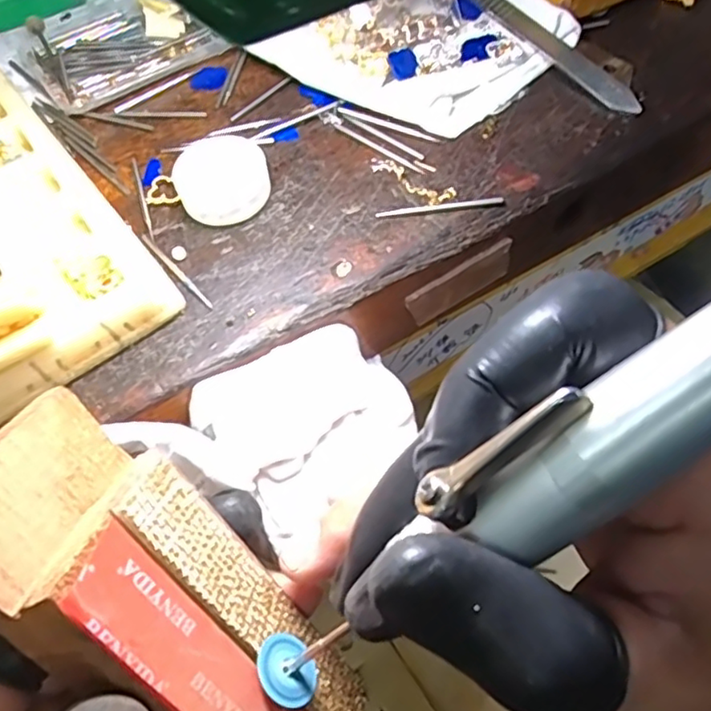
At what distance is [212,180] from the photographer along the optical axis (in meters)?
0.215

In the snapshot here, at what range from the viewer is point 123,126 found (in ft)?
0.818

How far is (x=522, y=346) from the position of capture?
4.49 inches

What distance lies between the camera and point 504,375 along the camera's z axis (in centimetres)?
11.6

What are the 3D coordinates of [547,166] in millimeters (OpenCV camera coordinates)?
(69, -68, 222)

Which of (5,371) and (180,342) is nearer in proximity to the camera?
(5,371)

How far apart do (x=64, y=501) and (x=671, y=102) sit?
24.2 centimetres

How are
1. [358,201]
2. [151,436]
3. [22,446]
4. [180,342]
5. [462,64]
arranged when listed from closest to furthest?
[22,446], [151,436], [180,342], [358,201], [462,64]

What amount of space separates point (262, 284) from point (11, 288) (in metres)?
0.075

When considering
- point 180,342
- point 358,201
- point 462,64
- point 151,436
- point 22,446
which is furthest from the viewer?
point 462,64

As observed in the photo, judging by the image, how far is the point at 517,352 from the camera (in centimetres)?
11.4

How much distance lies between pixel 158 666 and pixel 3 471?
0.053 metres

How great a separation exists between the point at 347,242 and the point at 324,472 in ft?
0.257

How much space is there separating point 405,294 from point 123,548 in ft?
0.407

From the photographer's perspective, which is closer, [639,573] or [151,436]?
[639,573]

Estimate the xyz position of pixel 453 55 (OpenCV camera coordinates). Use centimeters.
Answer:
(4.0, -12.1, 25.0)

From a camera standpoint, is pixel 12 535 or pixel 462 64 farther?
pixel 462 64

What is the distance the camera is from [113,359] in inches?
7.69

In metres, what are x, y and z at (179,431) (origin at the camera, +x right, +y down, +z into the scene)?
(-0.050, 0.022, 0.177)

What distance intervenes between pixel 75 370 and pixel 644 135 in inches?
8.51

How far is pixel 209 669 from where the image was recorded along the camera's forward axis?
143 mm

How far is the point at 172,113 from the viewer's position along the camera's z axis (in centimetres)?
25.1

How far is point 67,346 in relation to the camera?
0.602 feet
